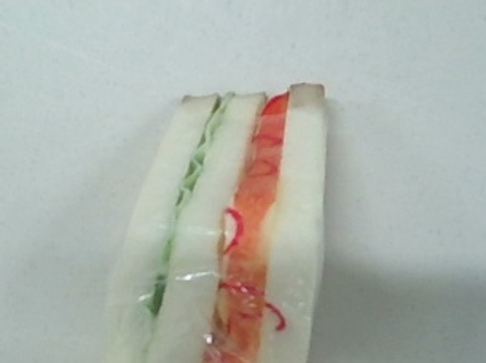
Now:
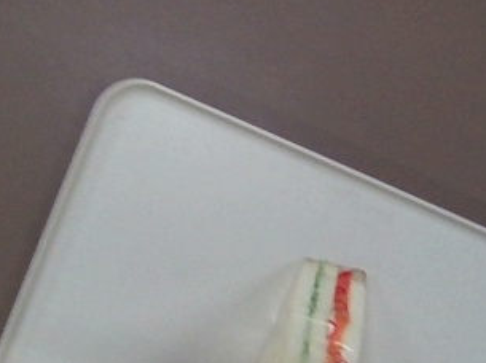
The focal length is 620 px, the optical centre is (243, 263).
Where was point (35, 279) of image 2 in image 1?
out of view
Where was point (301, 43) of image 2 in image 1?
out of view
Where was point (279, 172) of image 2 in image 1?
out of view
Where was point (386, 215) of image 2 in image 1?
out of view
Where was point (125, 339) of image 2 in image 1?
out of view
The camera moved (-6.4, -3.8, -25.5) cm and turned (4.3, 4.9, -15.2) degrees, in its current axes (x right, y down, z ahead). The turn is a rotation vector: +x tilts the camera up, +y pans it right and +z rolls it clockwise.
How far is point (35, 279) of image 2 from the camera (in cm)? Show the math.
Same point in image 1: out of view, so can't triangulate
Depth ≈ 46.1 cm
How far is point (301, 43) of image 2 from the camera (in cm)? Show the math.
Same point in image 1: out of view, so can't triangulate
Depth ≈ 45.1 cm
